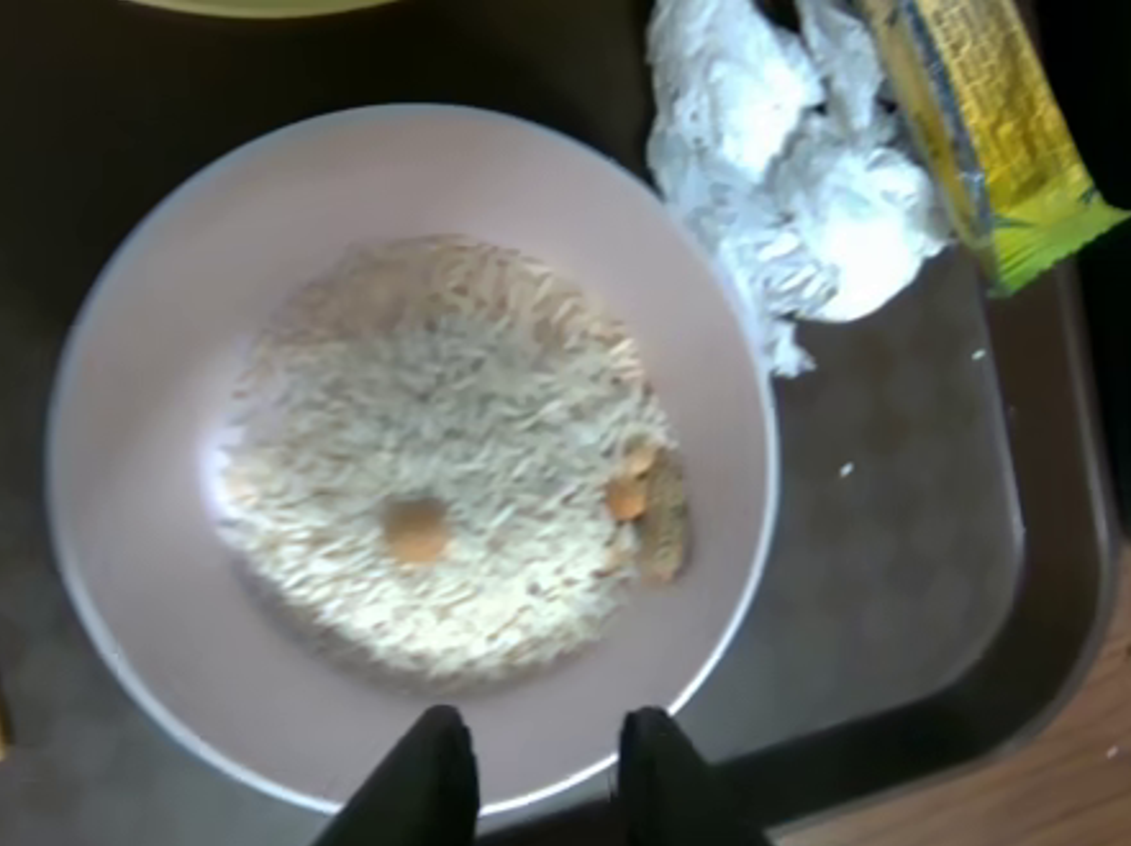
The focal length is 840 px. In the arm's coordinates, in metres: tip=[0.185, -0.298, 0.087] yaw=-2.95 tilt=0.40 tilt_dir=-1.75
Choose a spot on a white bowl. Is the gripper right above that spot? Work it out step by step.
White bowl: pixel (129, 383)
Where the gripper would land: (475, 596)
Gap right in the picture ≈ -0.060 m
Gap up in the picture ≈ 0.042 m
Picture right, in the arm's axes = (cos(yaw), sin(yaw)) = (cos(-2.95), sin(-2.95)) = (-0.982, -0.190)
Picture up, in the arm's axes = (-sin(yaw), cos(yaw)) = (0.190, -0.982)
Move = gap right × picture right + gap up × picture up = -0.060 × (-0.982, -0.190) + 0.042 × (0.190, -0.982) = (0.067, -0.030) m
Target = tip + move = (0.185, -0.298) + (0.067, -0.030) = (0.252, -0.328) m
Distance to move = √(0.067² + (-0.030)²) = 0.073 m
Lined up (within 0.02 m)? 0.073 ≥ 0.02, so no
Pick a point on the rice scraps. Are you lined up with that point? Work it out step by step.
Rice scraps: pixel (439, 460)
Where the gripper would land: (475, 596)
Gap right in the picture ≈ -0.008 m
Gap up in the picture ≈ 0.028 m
Picture right, in the arm's axes = (cos(yaw), sin(yaw)) = (cos(-2.95), sin(-2.95)) = (-0.982, -0.190)
Picture up, in the arm's axes = (-sin(yaw), cos(yaw)) = (0.190, -0.982)
Move = gap right × picture right + gap up × picture up = -0.008 × (-0.982, -0.190) + 0.028 × (0.190, -0.982) = (0.013, -0.026) m
Target = tip + move = (0.185, -0.298) + (0.013, -0.026) = (0.198, -0.324) m
Distance to move = √(0.013² + (-0.026)²) = 0.029 m
Lined up (within 0.02 m)? 0.029 ≥ 0.02, so no
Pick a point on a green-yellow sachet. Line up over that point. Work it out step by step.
Green-yellow sachet: pixel (980, 126)
Where the gripper would land: (475, 596)
Gap right in the picture ≈ 0.088 m
Gap up in the picture ≈ 0.089 m
Picture right, in the arm's axes = (cos(yaw), sin(yaw)) = (cos(-2.95), sin(-2.95)) = (-0.982, -0.190)
Picture up, in the arm's axes = (-sin(yaw), cos(yaw)) = (0.190, -0.982)
Move = gap right × picture right + gap up × picture up = 0.088 × (-0.982, -0.190) + 0.089 × (0.190, -0.982) = (-0.070, -0.104) m
Target = tip + move = (0.185, -0.298) + (-0.070, -0.104) = (0.115, -0.402) m
Distance to move = √((-0.070)² + (-0.104)²) = 0.125 m
Lined up to begin with (within 0.02 m)? 0.125 ≥ 0.02, so no
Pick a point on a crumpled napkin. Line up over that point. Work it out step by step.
Crumpled napkin: pixel (786, 152)
Where the gripper would land: (475, 596)
Gap right in the picture ≈ 0.061 m
Gap up in the picture ≈ 0.089 m
Picture right, in the arm's axes = (cos(yaw), sin(yaw)) = (cos(-2.95), sin(-2.95)) = (-0.982, -0.190)
Picture up, in the arm's axes = (-sin(yaw), cos(yaw)) = (0.190, -0.982)
Move = gap right × picture right + gap up × picture up = 0.061 × (-0.982, -0.190) + 0.089 × (0.190, -0.982) = (-0.043, -0.099) m
Target = tip + move = (0.185, -0.298) + (-0.043, -0.099) = (0.142, -0.397) m
Distance to move = √((-0.043)² + (-0.099)²) = 0.108 m
Lined up to begin with (within 0.02 m)? 0.108 ≥ 0.02, so no
